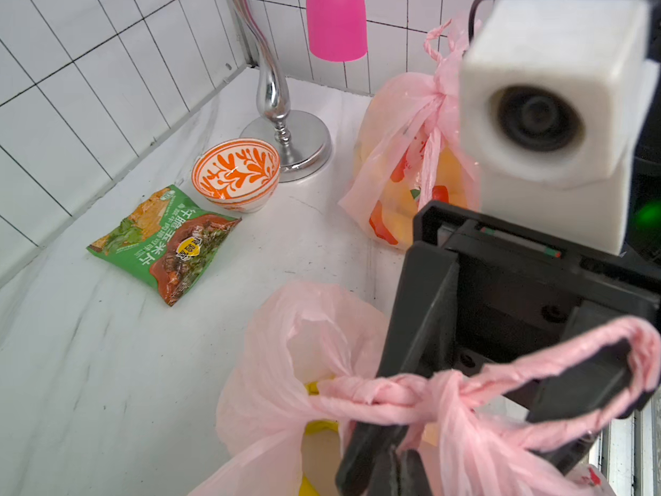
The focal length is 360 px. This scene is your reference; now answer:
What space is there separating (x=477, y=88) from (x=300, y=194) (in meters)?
0.48

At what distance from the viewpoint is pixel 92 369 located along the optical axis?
0.43 metres

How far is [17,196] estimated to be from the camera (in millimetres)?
564

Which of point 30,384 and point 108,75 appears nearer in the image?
point 30,384

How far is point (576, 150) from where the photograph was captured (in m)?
0.07

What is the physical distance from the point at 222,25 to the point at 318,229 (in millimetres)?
477

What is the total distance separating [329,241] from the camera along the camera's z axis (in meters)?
0.49

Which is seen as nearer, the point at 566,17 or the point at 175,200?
the point at 566,17

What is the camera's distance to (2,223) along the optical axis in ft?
1.82

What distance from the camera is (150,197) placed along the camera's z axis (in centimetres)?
54.0

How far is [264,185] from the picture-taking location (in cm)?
50.0

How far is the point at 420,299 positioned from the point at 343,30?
46.4 cm

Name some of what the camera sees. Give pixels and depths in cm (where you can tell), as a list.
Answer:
- plastic bag [281,341]
- table [54,384]: 42.8 cm

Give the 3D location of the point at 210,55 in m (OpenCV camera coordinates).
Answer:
(-0.216, -0.340, 0.743)

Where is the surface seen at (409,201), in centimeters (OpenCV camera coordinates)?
(9.6, -5.1, 41.5)

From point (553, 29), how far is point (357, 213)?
0.41m

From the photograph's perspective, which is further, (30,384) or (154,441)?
(30,384)

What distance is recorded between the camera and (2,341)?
1.531 ft
